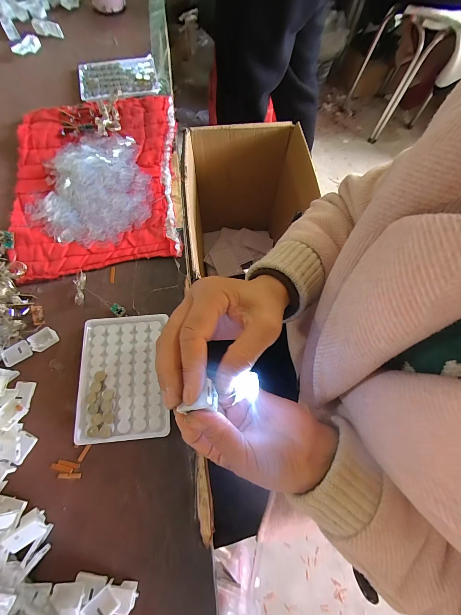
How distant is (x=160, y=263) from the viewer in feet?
1.14

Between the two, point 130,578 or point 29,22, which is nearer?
point 130,578

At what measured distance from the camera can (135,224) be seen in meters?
0.36

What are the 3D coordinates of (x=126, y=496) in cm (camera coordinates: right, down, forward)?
(-10.2, 18.4, 26.0)

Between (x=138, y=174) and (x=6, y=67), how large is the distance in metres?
0.38

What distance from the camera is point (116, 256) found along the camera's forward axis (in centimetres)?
34.5

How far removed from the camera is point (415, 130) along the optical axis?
1.47 metres

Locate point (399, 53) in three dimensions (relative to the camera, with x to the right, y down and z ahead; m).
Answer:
(0.855, -1.283, 1.349)

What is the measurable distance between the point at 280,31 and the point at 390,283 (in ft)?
2.46

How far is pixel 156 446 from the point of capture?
0.906 feet

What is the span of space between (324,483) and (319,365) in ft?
0.29

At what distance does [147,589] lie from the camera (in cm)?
23.7

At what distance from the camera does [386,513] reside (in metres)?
0.20

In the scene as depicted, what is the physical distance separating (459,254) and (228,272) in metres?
0.95

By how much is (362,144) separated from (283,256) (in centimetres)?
159.6

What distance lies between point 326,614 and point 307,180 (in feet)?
4.64

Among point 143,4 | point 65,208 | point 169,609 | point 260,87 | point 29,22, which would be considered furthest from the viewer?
point 260,87

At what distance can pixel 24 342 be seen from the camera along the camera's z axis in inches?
11.83

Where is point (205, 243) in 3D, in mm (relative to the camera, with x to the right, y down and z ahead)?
(-109, -277, 1147)

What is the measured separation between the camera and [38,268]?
33.3 centimetres

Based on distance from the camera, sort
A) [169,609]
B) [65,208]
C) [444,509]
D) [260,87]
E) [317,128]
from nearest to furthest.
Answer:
1. [444,509]
2. [169,609]
3. [65,208]
4. [260,87]
5. [317,128]

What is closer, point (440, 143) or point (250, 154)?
point (440, 143)

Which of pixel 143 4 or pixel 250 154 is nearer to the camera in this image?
pixel 143 4
